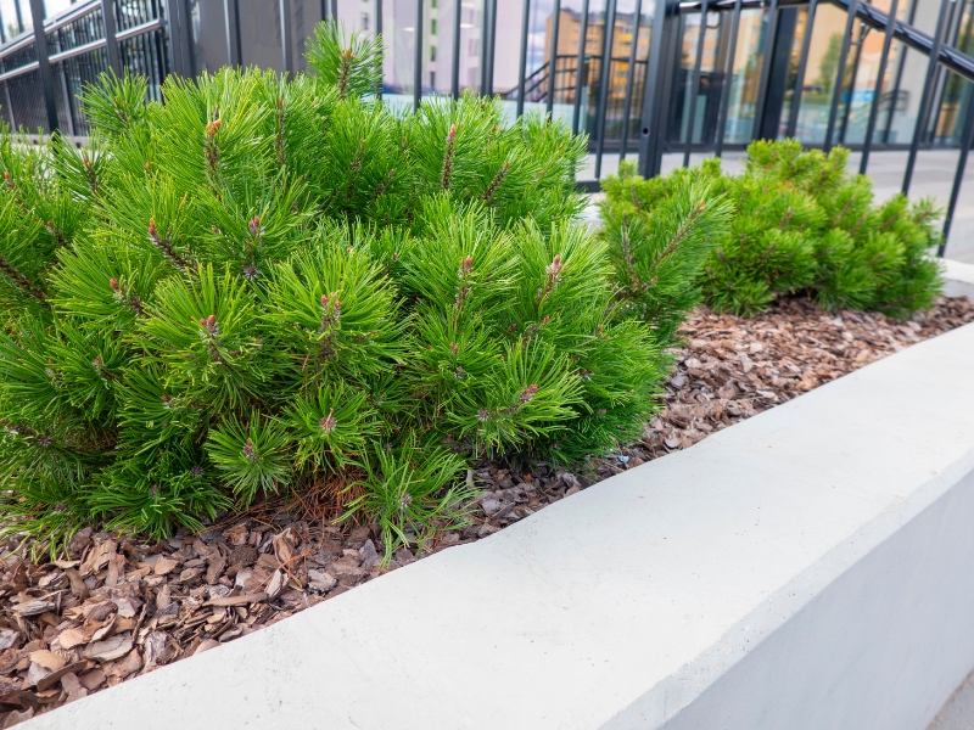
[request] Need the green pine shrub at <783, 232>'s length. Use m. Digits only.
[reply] 0.80
